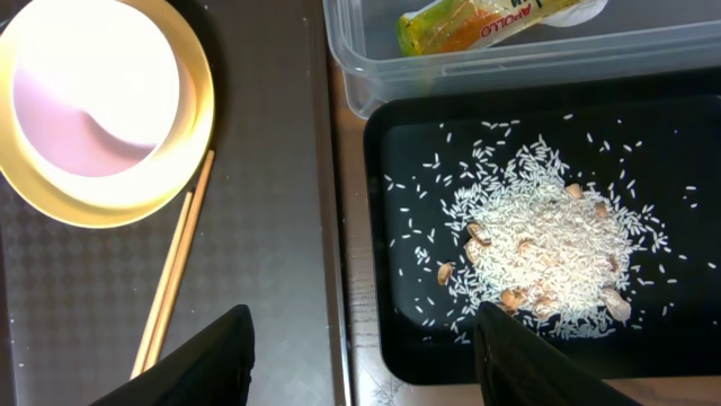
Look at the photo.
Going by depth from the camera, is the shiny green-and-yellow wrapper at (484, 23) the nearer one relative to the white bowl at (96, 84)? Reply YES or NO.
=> YES
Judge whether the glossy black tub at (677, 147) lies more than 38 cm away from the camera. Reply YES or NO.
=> NO
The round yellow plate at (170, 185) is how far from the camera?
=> 28.1 cm
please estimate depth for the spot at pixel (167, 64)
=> 26.9 cm
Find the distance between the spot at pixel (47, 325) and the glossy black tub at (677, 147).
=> 50.8 cm
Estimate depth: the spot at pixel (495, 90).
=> 23.0 cm
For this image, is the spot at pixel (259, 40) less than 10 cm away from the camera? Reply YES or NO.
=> NO
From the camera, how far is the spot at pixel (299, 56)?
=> 27.9 cm
